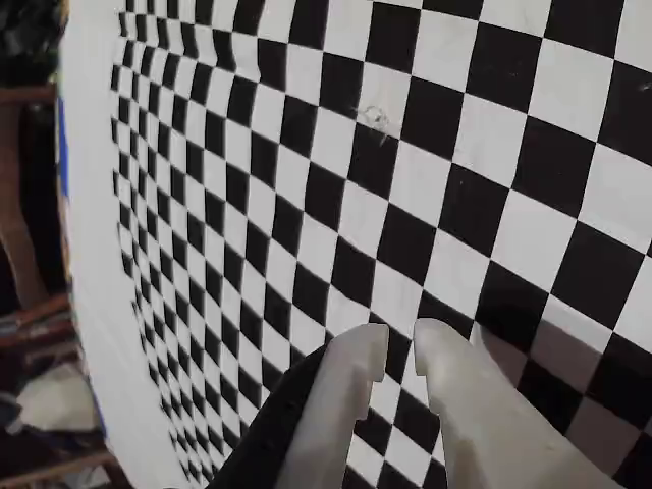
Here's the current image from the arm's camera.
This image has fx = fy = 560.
- is the spot at pixel (167, 124) nearer to camera compared to the spot at pixel (497, 141)
Answer yes or no.
- no
- 460mm — is the spot at pixel (365, 456) closer than that to the camera? Answer yes or no.
- yes
- Of the spot at pixel (40, 429) and the spot at pixel (564, 292), which is a longer way from the camera?
- the spot at pixel (40, 429)
- Which of the spot at pixel (286, 246) or the spot at pixel (388, 166) is the shorter distance from the camera?
- the spot at pixel (388, 166)
